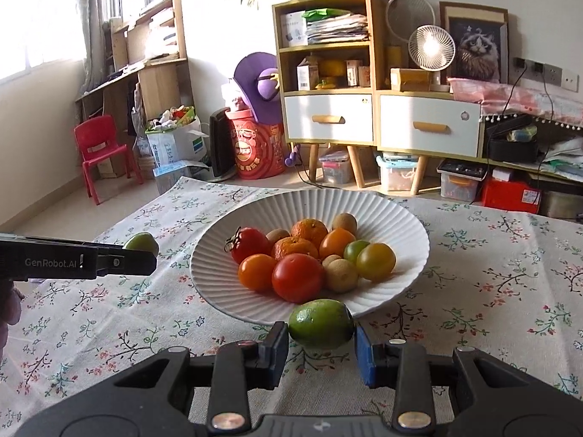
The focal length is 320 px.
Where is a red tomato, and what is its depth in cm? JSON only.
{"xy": [298, 276], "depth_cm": 22.6}
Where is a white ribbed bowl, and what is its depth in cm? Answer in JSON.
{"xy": [383, 221], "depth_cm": 30.9}
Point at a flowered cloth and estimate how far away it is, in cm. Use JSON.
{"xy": [559, 299], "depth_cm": 22.4}
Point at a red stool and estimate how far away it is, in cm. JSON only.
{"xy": [98, 130], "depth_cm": 150.8}
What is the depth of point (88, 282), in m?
0.313
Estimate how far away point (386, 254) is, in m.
0.234
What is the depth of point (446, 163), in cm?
106.9
